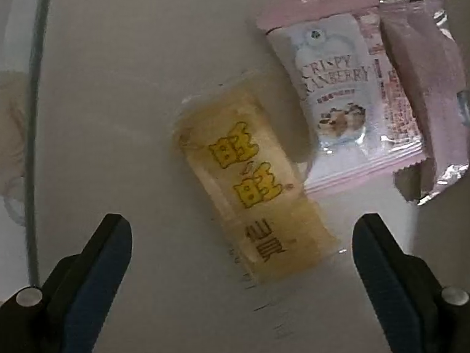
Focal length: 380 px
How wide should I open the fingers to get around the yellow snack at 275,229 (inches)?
1.4 inches
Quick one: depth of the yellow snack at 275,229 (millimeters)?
151 millimeters
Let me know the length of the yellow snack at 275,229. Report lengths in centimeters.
8.2 centimeters
